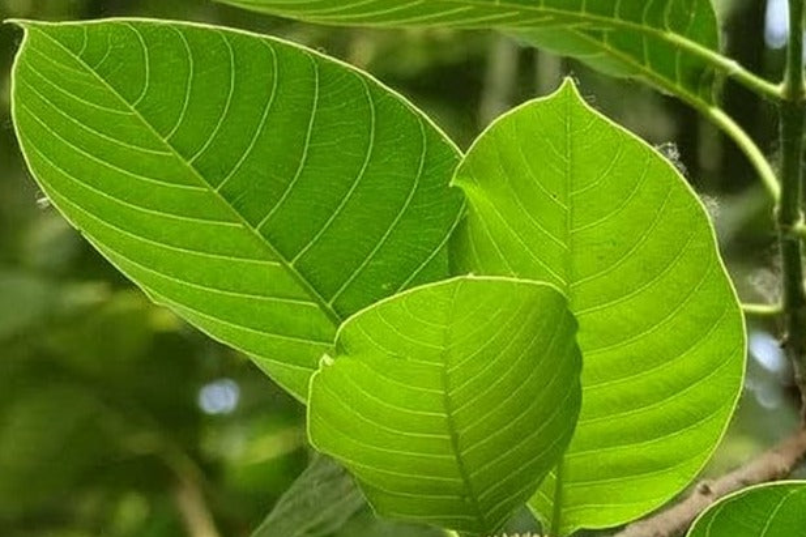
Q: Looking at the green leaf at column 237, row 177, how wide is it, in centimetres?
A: 5.4
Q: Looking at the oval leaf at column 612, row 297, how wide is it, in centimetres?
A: 4.7
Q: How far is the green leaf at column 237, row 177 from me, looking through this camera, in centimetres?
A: 48.6
